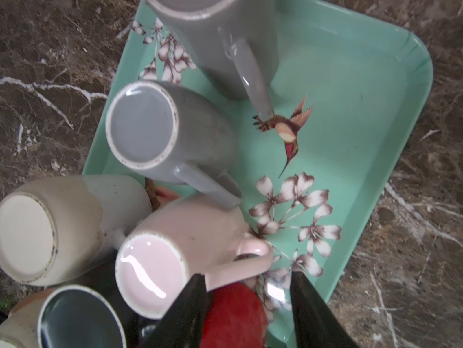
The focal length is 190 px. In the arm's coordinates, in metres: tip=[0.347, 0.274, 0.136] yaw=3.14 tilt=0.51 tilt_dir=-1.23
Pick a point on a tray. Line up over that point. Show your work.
Tray: at (353, 62)
Where the gripper would land: (268, 224)
Gap right in the image ≈ 0.085 m
Gap up in the image ≈ 0.156 m
Image right, in the arm's axes = (cos(yaw), sin(yaw)) = (cos(3.14), sin(3.14)) = (-1.000, 0.002)
Image up, in the arm's axes = (-sin(yaw), cos(yaw)) = (-0.002, -1.000)
Move = gap right * image right + gap up * image up = 0.085 * (-1.000, 0.002) + 0.156 * (-0.002, -1.000) = (-0.085, -0.156) m
New position = tip + move = (0.347, 0.274) + (-0.085, -0.156) = (0.262, 0.118) m
Distance to move = sqrt((-0.085)^2 + (-0.156)^2) = 0.178 m
Lined up before the move (within 0.02 m)? 0.178 >= 0.02, so no
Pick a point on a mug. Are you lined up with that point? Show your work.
Mug: at (172, 138)
Where the gripper would land: (268, 224)
Gap right in the image ≈ -0.050 m
Gap up in the image ≈ 0.070 m
Image right, in the arm's axes = (cos(yaw), sin(yaw)) = (cos(3.14), sin(3.14)) = (-1.000, 0.002)
Image up, in the arm's axes = (-sin(yaw), cos(yaw)) = (-0.002, -1.000)
Move = gap right * image right + gap up * image up = -0.050 * (-1.000, 0.002) + 0.070 * (-0.002, -1.000) = (0.050, -0.070) m
New position = tip + move = (0.347, 0.274) + (0.050, -0.070) = (0.397, 0.204) m
Distance to move = sqrt(0.050^2 + (-0.070)^2) = 0.086 m
Lined up (within 0.02 m)? 0.086 >= 0.02, so no
